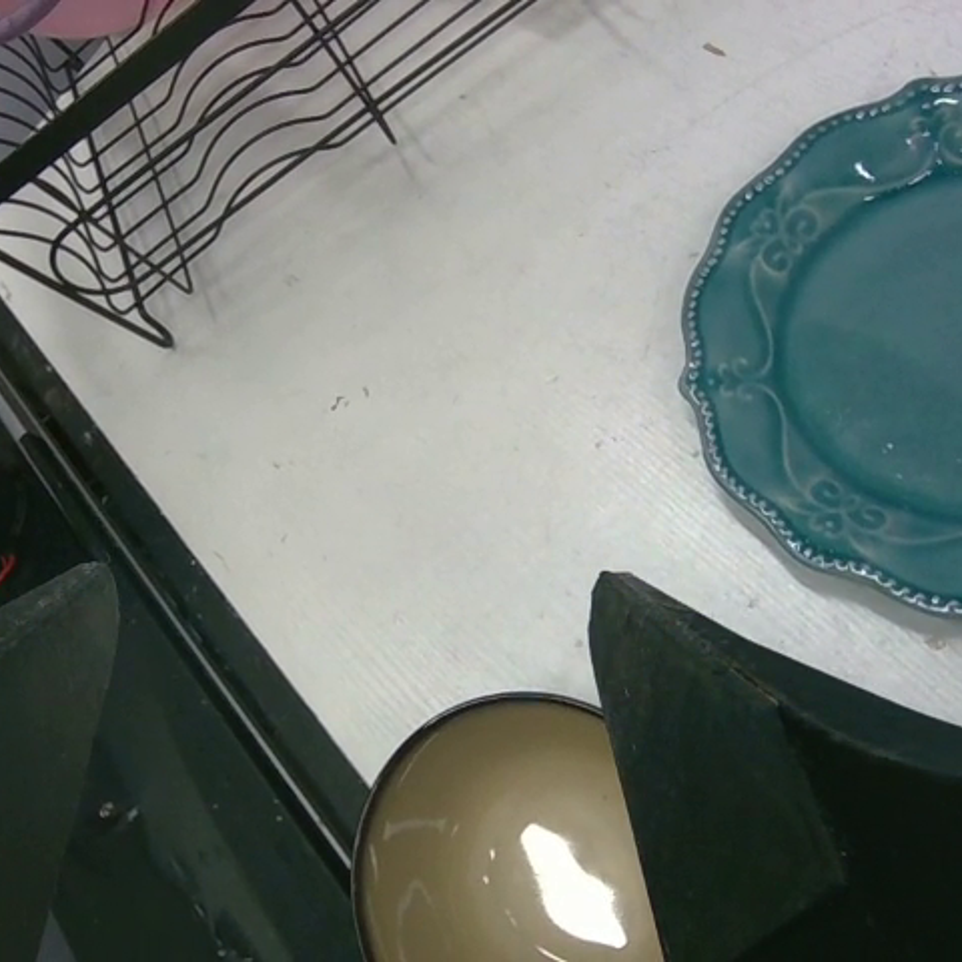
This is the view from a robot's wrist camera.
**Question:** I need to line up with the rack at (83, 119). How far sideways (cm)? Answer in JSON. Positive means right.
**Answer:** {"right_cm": -11.1}

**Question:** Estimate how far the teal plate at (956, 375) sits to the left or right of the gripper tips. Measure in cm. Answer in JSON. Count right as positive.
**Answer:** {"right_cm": 21.2}

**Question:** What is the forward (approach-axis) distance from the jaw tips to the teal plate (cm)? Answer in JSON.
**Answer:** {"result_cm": 14.2}

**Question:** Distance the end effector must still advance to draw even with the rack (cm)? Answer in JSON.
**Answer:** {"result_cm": 25.2}

